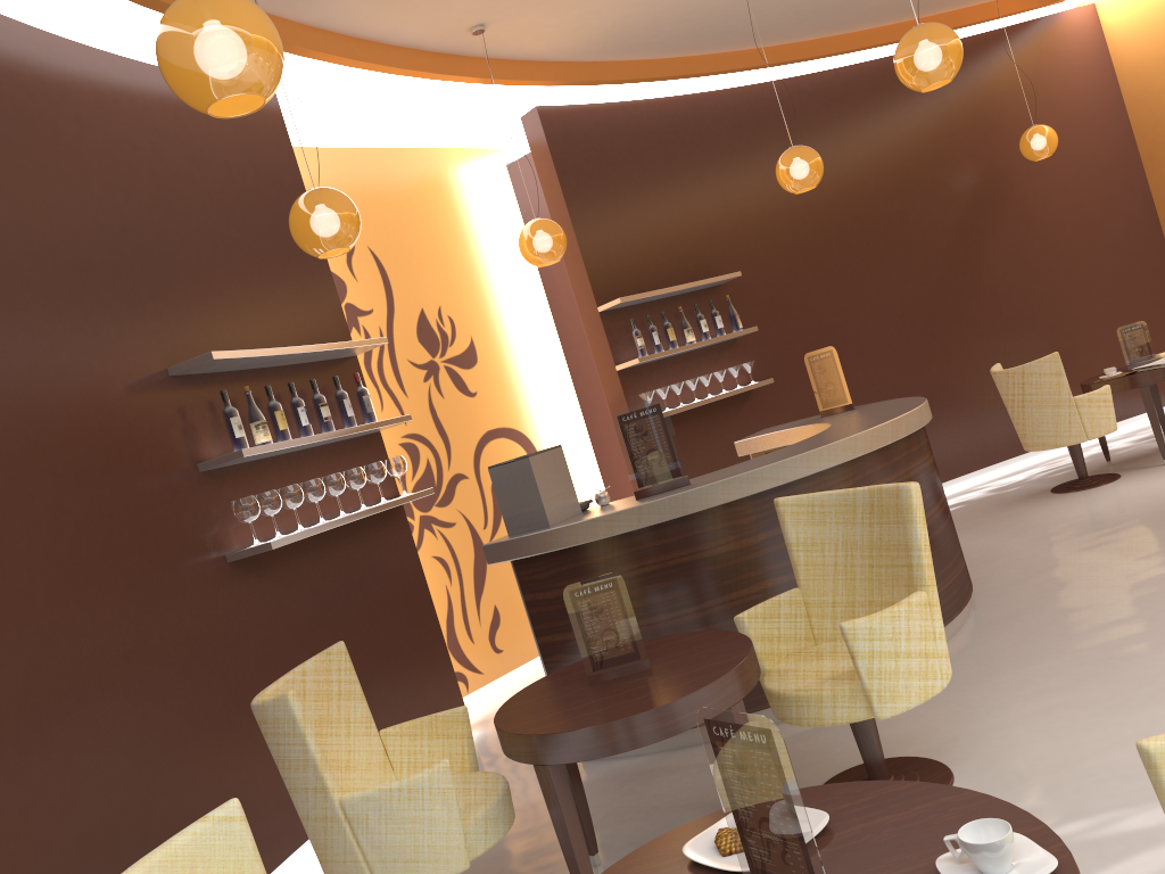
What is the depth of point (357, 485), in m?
5.196
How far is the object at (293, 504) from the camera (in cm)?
481.2
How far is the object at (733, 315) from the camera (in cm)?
791.8
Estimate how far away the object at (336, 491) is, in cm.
510.9
